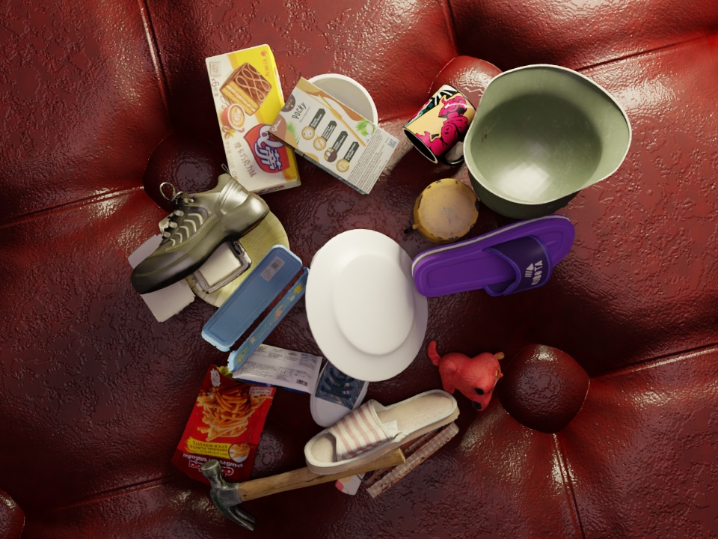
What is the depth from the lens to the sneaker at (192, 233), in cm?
104.6
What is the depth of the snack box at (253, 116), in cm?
114.1
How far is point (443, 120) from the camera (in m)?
1.08
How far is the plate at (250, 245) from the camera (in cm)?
115.7
